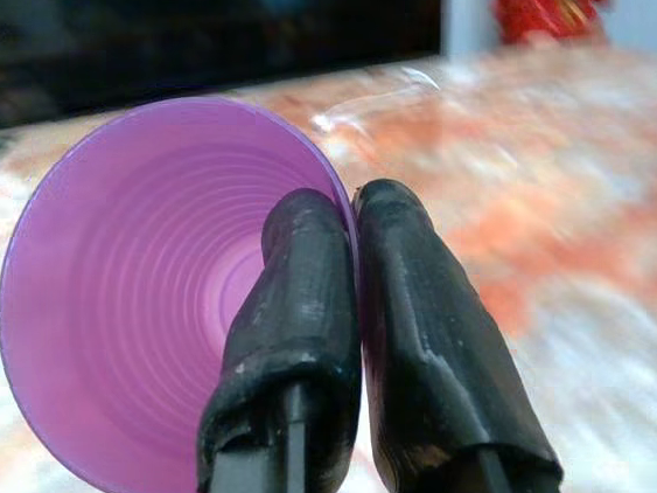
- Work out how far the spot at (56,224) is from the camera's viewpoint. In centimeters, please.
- approximately 11.2 cm
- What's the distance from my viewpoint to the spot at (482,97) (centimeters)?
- approximately 59.1 cm
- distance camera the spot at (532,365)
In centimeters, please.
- approximately 23.5 cm
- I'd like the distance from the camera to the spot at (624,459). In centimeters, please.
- approximately 19.0 cm
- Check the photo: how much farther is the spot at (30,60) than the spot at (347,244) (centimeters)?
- approximately 89.8 cm
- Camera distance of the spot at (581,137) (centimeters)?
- approximately 46.5 cm
